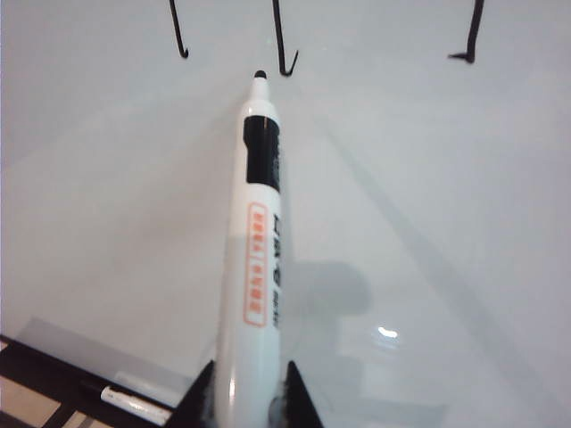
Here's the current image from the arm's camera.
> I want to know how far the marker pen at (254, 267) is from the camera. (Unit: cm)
About 10.2 centimeters.
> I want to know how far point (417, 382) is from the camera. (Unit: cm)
About 25.4 centimeters.
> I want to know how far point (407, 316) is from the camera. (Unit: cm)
About 24.2 centimeters.
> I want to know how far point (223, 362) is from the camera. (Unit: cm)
About 9.0 centimeters.
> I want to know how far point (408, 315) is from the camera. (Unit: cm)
About 24.1 centimeters.
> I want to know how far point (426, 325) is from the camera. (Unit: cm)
About 23.9 centimeters.
